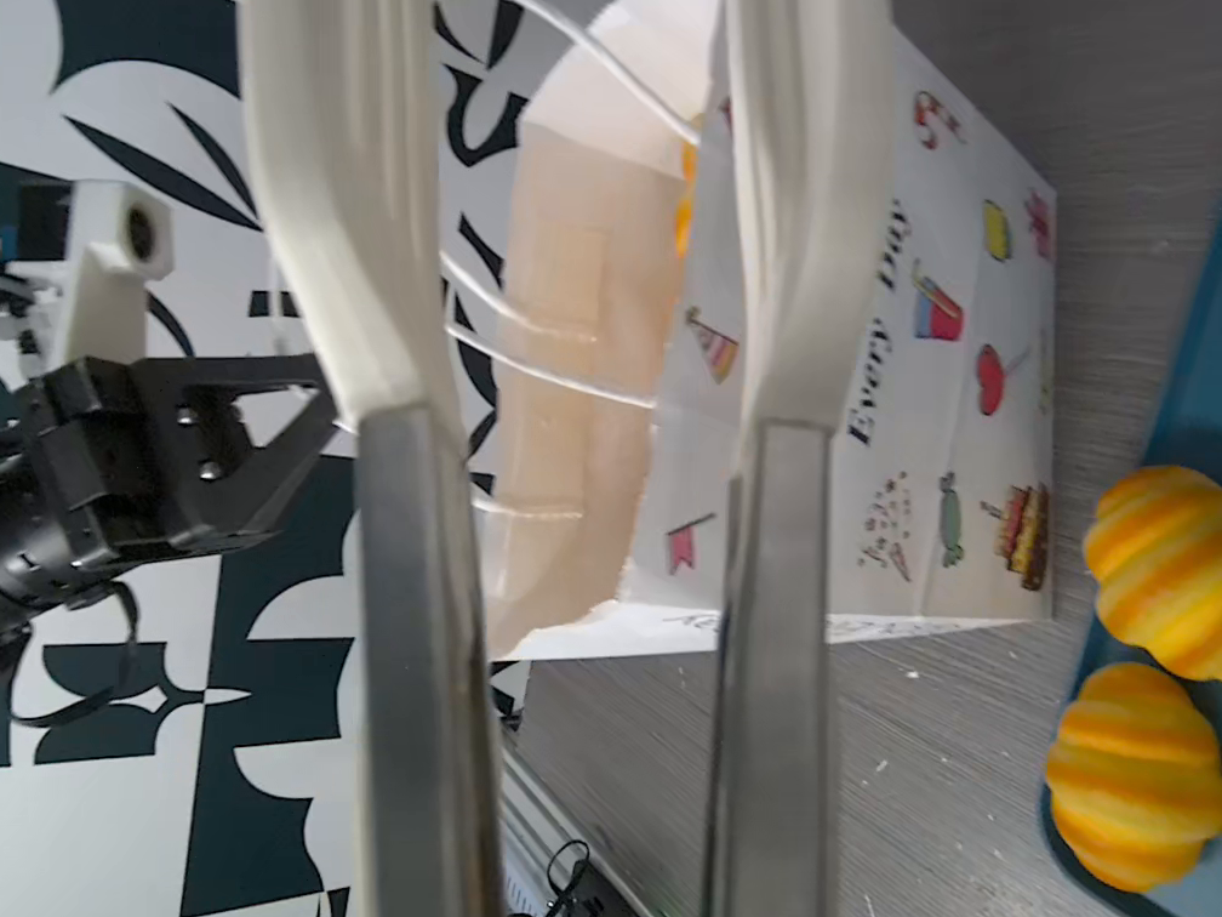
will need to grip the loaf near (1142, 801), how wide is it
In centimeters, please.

7.5

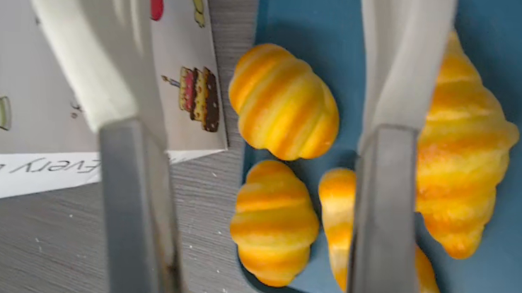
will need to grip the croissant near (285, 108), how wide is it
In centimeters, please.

8.5

